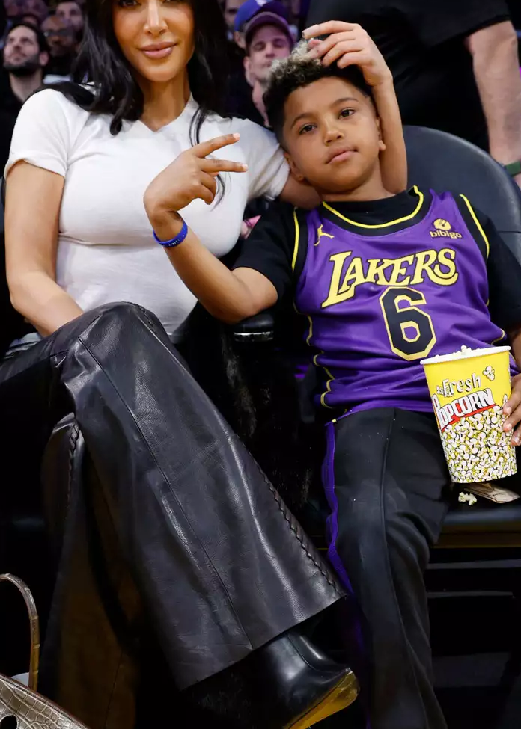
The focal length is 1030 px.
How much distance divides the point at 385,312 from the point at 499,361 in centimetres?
30

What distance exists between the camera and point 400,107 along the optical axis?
7.97 ft

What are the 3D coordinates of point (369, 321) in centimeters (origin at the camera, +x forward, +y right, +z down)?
(178, 19, -7)

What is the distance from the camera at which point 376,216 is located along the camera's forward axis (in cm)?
189

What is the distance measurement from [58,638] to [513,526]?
701mm

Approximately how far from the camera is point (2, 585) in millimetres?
1658

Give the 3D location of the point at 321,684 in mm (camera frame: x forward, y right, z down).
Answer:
(1290, 78, 406)

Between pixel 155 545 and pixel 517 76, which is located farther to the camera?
pixel 517 76

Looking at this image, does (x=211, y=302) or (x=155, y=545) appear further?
(x=211, y=302)

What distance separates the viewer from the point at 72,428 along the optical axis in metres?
1.44

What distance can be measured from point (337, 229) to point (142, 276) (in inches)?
14.3

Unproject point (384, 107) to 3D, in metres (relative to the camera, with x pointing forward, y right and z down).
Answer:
(1.92, 0.22, -0.47)

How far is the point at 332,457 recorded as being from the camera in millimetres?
1657

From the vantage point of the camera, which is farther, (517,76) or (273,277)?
(517,76)

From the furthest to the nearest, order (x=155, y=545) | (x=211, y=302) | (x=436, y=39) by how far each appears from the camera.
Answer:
(x=436, y=39)
(x=211, y=302)
(x=155, y=545)

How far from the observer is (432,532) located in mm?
1531

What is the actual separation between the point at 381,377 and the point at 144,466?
53 cm

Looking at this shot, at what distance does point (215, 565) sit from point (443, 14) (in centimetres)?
153

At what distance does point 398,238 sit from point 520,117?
78 centimetres

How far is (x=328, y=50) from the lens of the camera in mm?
1878

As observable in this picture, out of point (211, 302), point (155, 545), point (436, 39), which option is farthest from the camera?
point (436, 39)

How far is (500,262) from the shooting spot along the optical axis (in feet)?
6.20

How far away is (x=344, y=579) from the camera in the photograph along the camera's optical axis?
149 centimetres
